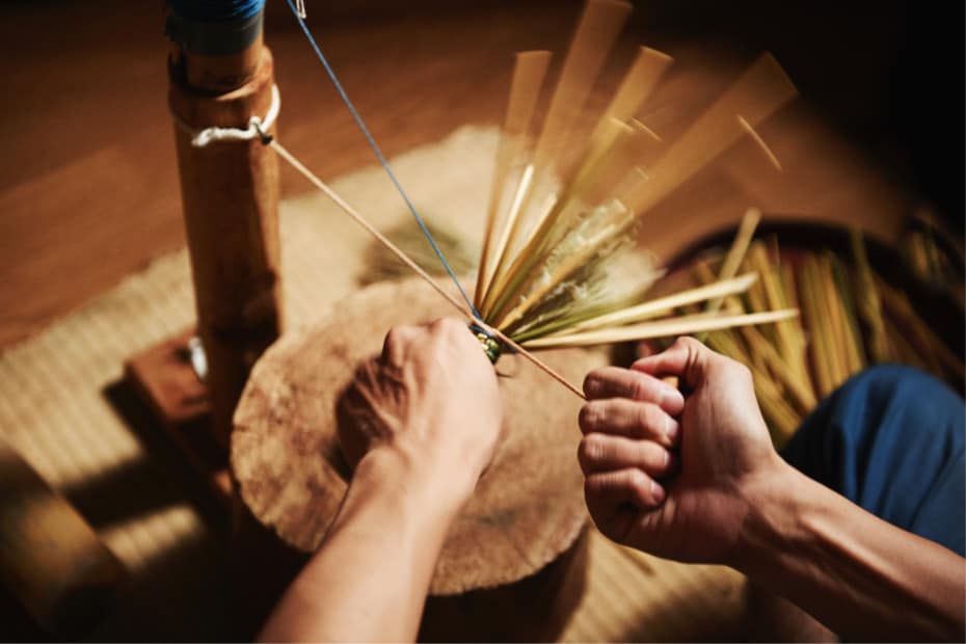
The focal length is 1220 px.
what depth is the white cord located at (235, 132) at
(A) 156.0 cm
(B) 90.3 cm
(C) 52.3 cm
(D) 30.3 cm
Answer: B
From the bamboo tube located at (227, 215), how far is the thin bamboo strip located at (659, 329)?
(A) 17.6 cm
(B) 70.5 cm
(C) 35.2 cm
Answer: C
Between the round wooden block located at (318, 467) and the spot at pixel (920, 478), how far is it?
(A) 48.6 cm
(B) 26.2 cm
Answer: A
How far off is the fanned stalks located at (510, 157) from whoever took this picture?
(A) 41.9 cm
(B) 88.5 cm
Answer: B
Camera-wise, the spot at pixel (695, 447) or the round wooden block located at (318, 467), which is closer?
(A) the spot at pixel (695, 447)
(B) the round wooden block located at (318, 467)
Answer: A
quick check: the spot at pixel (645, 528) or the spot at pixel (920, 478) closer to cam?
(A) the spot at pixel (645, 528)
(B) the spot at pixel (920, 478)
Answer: A
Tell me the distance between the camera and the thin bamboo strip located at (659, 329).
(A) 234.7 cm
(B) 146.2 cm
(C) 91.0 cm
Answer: C
